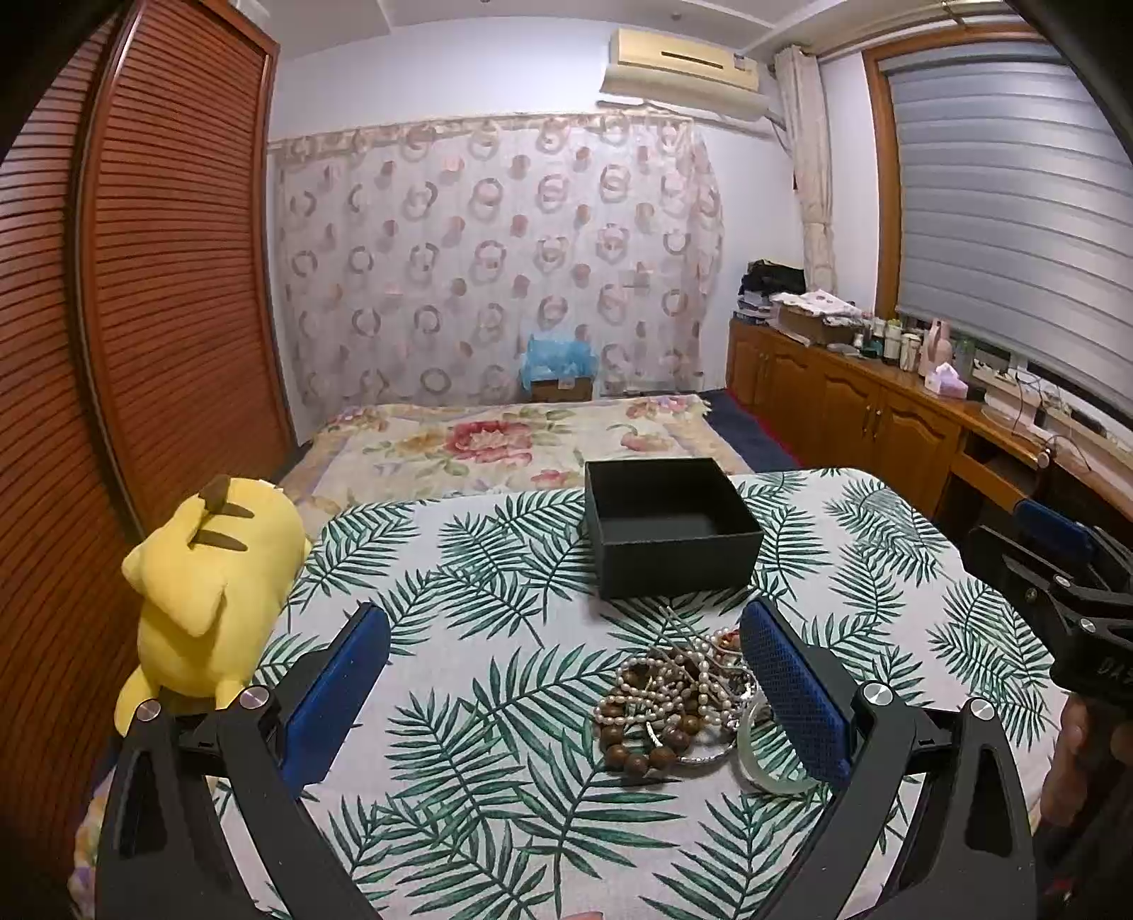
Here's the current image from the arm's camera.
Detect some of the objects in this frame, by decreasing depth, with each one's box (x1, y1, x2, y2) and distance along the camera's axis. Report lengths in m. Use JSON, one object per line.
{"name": "blue plastic bag", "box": [520, 335, 598, 391], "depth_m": 2.132}
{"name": "cardboard box", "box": [530, 377, 593, 403], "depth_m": 2.005}
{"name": "patterned curtain", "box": [275, 113, 723, 418], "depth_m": 1.835}
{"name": "cardboard box", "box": [773, 306, 860, 347], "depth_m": 1.719}
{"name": "wooden cabinet", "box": [807, 362, 882, 469], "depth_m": 1.435}
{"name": "floral bedspread", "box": [283, 396, 751, 538], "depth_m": 1.183}
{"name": "wooden cabinet", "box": [870, 391, 960, 517], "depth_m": 1.110}
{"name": "black box", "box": [585, 458, 763, 599], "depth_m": 0.410}
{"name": "floral bedspread", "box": [257, 470, 1062, 920], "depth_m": 0.197}
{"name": "pale jade bangle", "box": [738, 691, 818, 796], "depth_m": 0.190}

